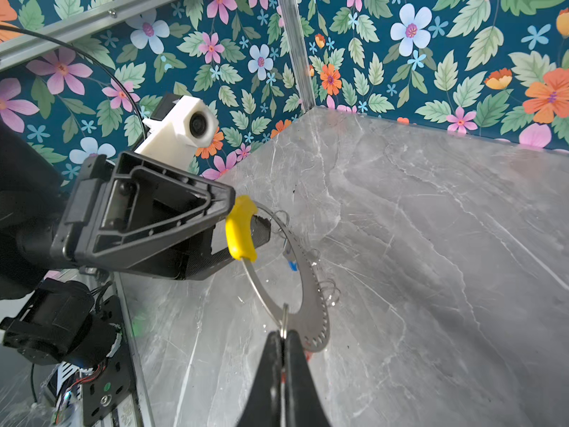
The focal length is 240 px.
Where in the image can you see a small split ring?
[284,314]

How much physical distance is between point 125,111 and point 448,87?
2.380 ft

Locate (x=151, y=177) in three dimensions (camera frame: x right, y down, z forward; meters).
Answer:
(-0.083, -0.022, 0.148)

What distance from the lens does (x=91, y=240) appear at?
0.426ft

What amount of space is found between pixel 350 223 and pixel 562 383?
11.17 inches

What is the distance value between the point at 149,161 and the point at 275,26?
0.736 m

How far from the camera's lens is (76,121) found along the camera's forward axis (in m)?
0.512

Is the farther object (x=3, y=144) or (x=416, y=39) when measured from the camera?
(x=416, y=39)

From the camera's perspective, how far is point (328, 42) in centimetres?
65.9

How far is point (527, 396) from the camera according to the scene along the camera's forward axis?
0.239 meters

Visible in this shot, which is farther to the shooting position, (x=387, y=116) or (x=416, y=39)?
(x=387, y=116)

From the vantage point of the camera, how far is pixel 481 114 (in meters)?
0.487

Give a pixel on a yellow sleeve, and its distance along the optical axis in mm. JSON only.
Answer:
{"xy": [240, 228], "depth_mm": 149}

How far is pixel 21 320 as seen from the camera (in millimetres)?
294

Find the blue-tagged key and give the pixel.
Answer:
(291, 264)

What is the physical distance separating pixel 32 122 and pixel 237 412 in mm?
627

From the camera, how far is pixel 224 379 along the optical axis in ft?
1.075

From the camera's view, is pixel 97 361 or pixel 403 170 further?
pixel 403 170

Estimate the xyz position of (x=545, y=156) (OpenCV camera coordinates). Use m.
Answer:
(0.446, -0.092, 0.411)

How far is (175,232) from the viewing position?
0.441 ft

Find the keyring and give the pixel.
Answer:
[312,295]
